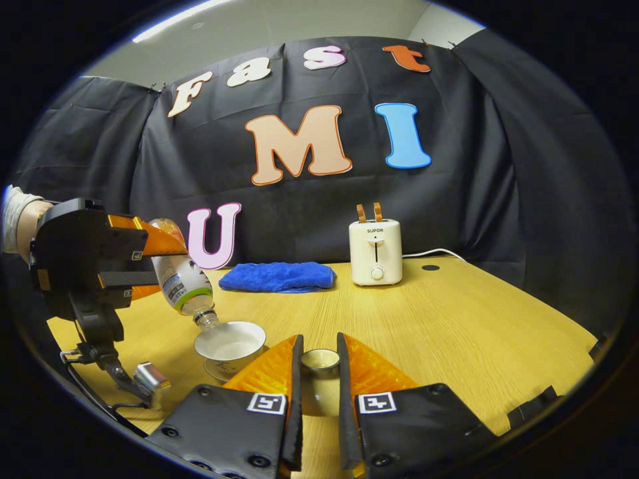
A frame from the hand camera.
The lid located at [319, 361] or the table located at [459, 326]: which one is nearer the camera?
A: the lid
B: the table
A
What's the camera depth reading for the surface at [430, 240]?
A: 32.7cm
B: 71.2cm
B
Can you estimate how far the teacup located at [230, 345] is from the surface at [430, 240]?
A: 16.3cm
B: 7.7cm
C: 73.6cm
D: 34.6cm
C
Is the gap between the camera and the teacup located at [230, 345] smaller than 32cm?
A: Yes
B: No
A
